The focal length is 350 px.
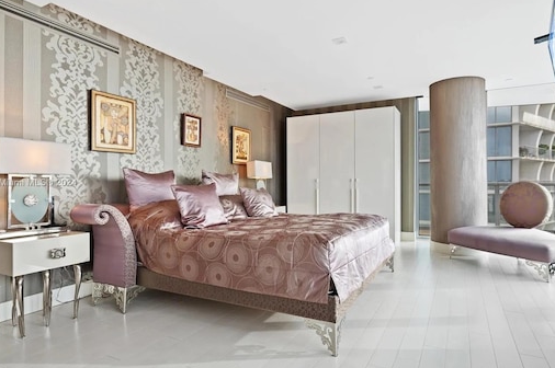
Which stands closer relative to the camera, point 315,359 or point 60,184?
point 315,359

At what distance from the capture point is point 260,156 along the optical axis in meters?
6.10

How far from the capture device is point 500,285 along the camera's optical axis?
3.36 metres

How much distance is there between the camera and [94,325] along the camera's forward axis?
256 centimetres

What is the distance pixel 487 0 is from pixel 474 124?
240cm

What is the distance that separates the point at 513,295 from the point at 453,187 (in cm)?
204

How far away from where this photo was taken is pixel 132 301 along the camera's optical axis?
309 centimetres

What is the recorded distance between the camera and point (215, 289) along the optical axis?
2.58 m

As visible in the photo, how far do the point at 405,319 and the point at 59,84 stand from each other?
3.46 metres

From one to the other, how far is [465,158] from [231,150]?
11.1 feet

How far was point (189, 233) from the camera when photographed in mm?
2767

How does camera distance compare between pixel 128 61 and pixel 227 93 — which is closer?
pixel 128 61

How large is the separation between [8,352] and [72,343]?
13.6 inches

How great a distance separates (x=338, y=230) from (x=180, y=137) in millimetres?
2598

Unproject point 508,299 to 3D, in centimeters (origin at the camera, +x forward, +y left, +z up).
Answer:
(295, -201, -101)

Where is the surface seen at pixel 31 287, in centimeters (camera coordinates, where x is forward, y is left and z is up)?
(287, 200, -84)

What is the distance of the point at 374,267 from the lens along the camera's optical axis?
302cm

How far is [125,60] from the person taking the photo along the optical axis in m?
3.66

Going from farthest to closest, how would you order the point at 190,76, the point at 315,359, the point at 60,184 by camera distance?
the point at 190,76, the point at 60,184, the point at 315,359

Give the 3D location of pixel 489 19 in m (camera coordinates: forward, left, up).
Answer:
(3.02, -1.90, 1.47)

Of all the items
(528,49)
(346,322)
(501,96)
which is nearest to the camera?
(346,322)

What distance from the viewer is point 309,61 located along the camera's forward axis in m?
4.16

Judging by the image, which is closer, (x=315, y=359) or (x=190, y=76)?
(x=315, y=359)
